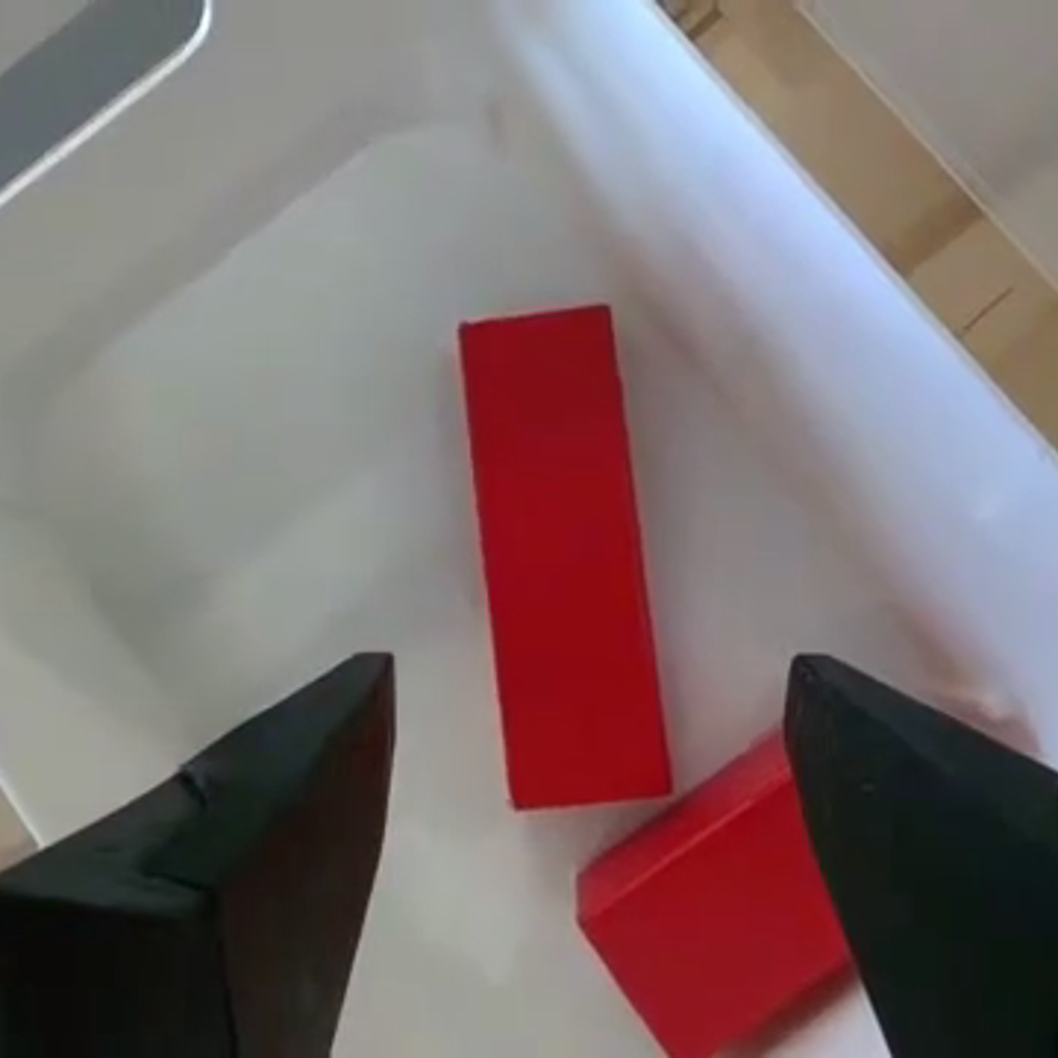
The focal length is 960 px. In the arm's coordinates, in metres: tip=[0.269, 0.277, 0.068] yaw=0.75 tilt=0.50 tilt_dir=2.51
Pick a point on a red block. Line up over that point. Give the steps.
Red block: pixel (706, 889)
Spot straight below the gripper: (615, 694)
Offset right in the image ≈ 0.015 m
Offset up in the image ≈ -0.032 m
Image right, in the arm's axes = (cos(yaw), sin(yaw)) = (cos(0.75), sin(0.75)) = (0.732, 0.682)
Image up, in the arm's axes = (-sin(yaw), cos(yaw)) = (-0.682, 0.732)
Move = offset right × image right + offset up × image up = 0.015 × (0.732, 0.682) + (-0.032) × (-0.682, 0.732) = (0.033, -0.013) m
New position = tip + move = (0.269, 0.277) + (0.033, -0.013) = (0.302, 0.264) m
Distance to move = √(0.033² + (-0.013)²) = 0.035 m
Lined up before moving (within 0.02 m)? 0.035 ≥ 0.02, so no
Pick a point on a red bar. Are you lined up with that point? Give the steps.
Red bar: pixel (559, 551)
Spot straight below the gripper: (615, 694)
Offset right in the image ≈ -0.009 m
Offset up in the image ≈ 0.025 m
Image right, in the arm's axes = (cos(yaw), sin(yaw)) = (cos(0.75), sin(0.75)) = (0.732, 0.682)
Image up, in the arm's axes = (-sin(yaw), cos(yaw)) = (-0.682, 0.732)
Move = offset right × image right + offset up × image up = -0.009 × (0.732, 0.682) + 0.025 × (-0.682, 0.732) = (-0.024, 0.012) m
New position = tip + move = (0.269, 0.277) + (-0.024, 0.012) = (0.245, 0.289) m
Distance to move = √((-0.024)² + 0.012²) = 0.027 m
Lined up (within 0.02 m)? 0.027 ≥ 0.02, so no
